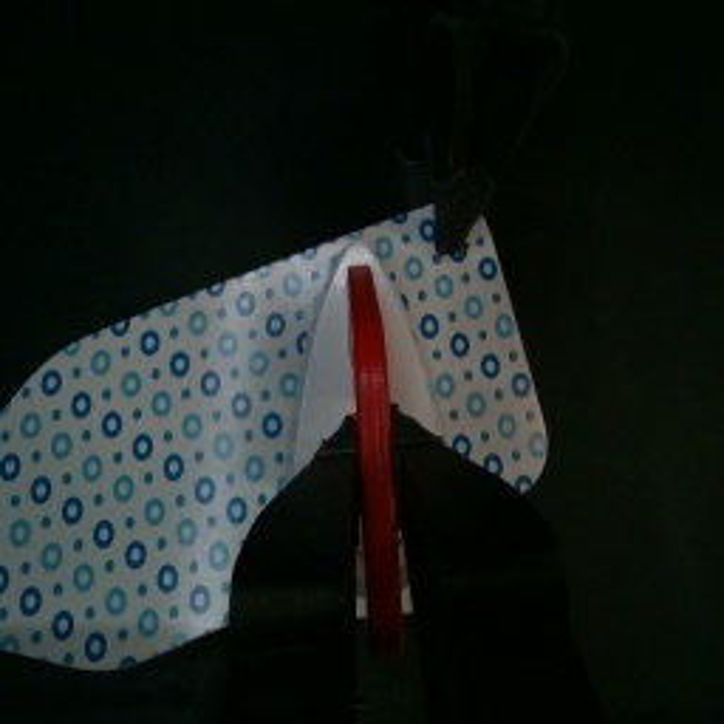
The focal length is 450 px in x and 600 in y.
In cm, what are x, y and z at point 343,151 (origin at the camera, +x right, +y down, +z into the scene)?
(-1.1, -9.0, 24.9)

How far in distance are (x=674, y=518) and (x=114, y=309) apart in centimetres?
30.4

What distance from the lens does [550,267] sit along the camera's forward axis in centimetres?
24.7

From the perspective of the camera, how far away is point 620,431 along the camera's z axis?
236 millimetres

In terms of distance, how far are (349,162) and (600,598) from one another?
0.219 meters

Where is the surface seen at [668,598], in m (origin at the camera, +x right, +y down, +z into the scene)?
(0.157, 0.090, 0.226)

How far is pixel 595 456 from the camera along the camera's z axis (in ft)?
0.768

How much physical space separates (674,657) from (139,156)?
344 millimetres

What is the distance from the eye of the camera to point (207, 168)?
243 millimetres

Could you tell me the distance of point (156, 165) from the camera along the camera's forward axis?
24.2cm

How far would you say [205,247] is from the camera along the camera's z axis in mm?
236

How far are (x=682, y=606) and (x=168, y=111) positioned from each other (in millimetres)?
341

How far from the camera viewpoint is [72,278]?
0.755ft

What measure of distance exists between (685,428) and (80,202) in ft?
1.117

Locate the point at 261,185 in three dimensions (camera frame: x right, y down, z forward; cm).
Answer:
(-5.6, -7.4, 24.3)

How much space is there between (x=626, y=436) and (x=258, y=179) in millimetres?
225

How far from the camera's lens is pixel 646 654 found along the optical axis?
223 mm

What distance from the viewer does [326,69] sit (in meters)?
0.257
